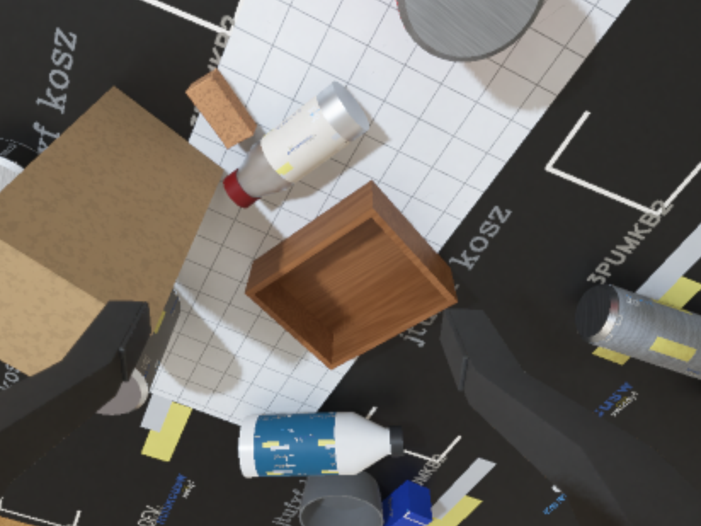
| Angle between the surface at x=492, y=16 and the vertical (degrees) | 90° |
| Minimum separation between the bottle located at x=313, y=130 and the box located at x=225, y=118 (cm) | 0.6 centimeters |
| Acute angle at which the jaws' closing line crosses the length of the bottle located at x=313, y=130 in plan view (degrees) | 42° |
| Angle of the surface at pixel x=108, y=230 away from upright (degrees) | 0° |
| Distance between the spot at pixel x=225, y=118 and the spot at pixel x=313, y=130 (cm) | 7.0 centimeters |
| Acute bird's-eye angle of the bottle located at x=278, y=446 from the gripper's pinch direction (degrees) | 10° |
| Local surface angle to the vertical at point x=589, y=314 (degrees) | 0° |
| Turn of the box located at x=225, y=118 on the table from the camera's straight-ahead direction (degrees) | 31° |
